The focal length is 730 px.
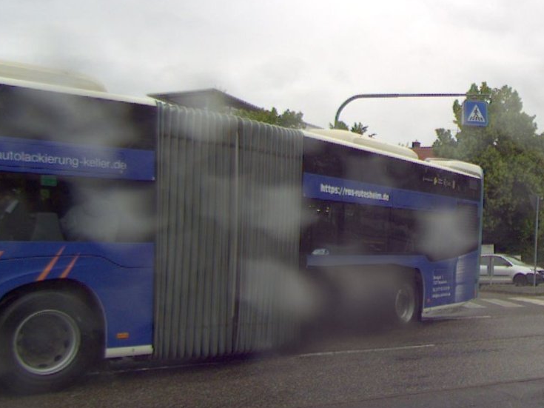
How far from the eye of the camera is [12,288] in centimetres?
728

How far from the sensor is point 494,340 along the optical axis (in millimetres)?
9857

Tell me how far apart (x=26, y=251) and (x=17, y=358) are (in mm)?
953

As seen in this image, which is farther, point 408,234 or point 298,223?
point 408,234

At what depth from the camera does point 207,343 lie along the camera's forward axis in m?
8.42

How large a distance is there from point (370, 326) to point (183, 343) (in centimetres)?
415

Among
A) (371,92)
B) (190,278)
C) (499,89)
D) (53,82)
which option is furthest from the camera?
(499,89)

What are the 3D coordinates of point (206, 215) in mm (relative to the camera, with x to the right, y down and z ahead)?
(-688, 121, 8380)

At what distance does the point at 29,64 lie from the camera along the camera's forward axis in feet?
25.1

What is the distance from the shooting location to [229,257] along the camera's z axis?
853cm

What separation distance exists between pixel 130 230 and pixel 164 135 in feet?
3.40

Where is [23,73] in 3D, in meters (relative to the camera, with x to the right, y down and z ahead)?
(-2.28, -1.17, 7.59)

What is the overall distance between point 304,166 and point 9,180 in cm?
346

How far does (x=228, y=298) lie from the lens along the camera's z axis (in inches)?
336

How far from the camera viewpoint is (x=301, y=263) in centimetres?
937

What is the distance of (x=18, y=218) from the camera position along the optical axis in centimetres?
904

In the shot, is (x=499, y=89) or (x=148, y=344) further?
(x=499, y=89)

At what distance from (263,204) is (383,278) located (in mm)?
3173

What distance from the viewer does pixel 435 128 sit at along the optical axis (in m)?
43.9

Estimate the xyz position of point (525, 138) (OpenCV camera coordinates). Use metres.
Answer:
(15.58, -3.97, 43.12)

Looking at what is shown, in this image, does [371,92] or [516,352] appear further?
[371,92]

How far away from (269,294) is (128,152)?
231 centimetres

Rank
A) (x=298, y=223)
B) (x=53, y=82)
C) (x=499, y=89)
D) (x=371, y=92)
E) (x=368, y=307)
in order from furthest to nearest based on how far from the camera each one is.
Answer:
(x=499, y=89)
(x=371, y=92)
(x=368, y=307)
(x=298, y=223)
(x=53, y=82)
